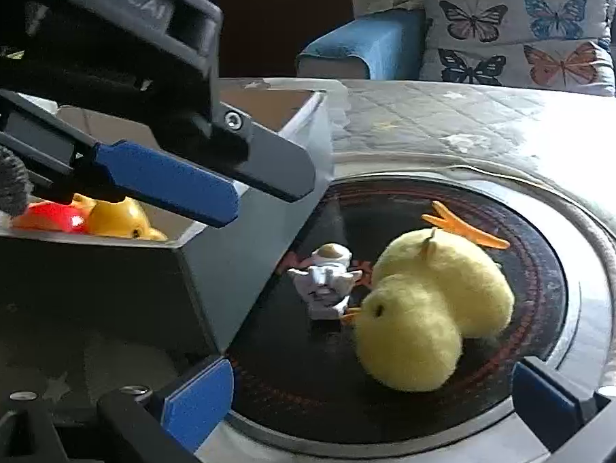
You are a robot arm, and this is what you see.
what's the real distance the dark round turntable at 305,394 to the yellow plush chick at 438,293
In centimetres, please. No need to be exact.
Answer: approx. 8 cm
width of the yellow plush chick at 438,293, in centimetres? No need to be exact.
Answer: approx. 7 cm
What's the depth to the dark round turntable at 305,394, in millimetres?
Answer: approx. 223 mm
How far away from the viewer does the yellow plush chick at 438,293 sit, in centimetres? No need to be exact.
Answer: approx. 21 cm
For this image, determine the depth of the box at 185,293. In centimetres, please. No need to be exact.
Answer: approx. 21 cm
